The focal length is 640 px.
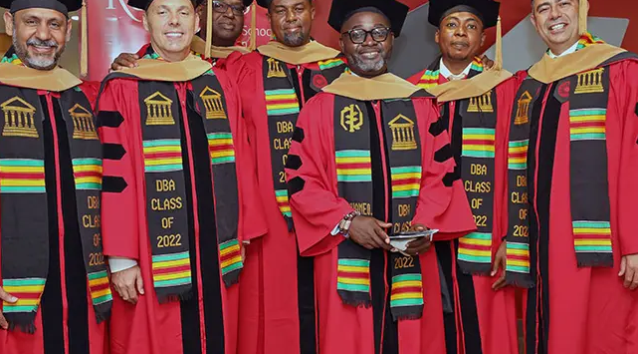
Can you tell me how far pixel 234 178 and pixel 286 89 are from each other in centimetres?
70

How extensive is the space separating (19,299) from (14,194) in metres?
0.42

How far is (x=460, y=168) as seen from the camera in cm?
325

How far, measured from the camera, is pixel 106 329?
2.90 m

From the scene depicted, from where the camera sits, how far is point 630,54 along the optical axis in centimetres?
283

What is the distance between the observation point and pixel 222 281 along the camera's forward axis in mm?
2967

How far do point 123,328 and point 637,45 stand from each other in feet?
13.7

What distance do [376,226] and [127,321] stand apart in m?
1.19

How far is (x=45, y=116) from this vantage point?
106 inches

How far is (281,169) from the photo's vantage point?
3446 mm

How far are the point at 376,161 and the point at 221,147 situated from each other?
0.72 meters

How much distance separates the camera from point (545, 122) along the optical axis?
117 inches

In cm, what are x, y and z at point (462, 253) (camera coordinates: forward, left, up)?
(324, -72, -39)

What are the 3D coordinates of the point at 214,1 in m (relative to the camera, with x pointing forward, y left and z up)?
(3.70, 0.60, 1.01)

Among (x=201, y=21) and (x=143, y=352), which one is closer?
(x=143, y=352)

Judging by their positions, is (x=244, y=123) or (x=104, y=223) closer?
(x=104, y=223)

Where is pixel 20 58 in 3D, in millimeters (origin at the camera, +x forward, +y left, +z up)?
(2756, 1292, 513)

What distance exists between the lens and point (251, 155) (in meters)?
3.34

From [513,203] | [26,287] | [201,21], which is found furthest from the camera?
[201,21]

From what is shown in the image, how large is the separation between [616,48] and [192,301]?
2.24 meters

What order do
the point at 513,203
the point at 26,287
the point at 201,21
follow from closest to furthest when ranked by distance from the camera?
1. the point at 26,287
2. the point at 513,203
3. the point at 201,21

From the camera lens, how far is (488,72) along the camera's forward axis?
3346 mm

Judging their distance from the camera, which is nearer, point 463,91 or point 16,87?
point 16,87
